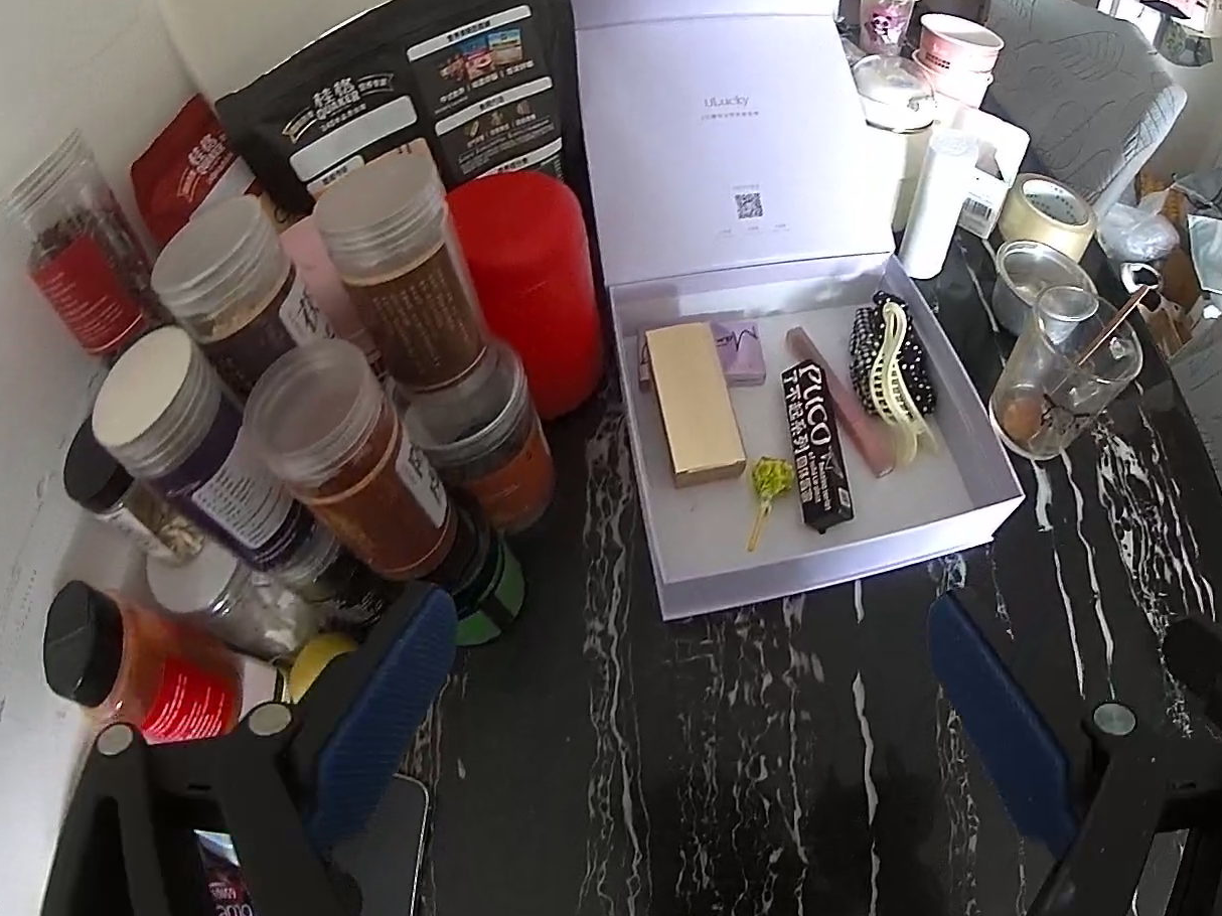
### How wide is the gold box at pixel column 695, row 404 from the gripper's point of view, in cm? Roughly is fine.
4 centimetres

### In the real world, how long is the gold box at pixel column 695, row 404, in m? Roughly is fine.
0.11 metres

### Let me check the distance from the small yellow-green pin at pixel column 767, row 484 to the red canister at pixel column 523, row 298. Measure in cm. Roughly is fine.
18 centimetres

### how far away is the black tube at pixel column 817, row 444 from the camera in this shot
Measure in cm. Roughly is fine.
39 centimetres

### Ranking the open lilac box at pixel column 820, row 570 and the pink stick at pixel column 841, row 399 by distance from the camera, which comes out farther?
The pink stick

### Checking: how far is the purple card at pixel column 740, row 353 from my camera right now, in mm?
445 millimetres

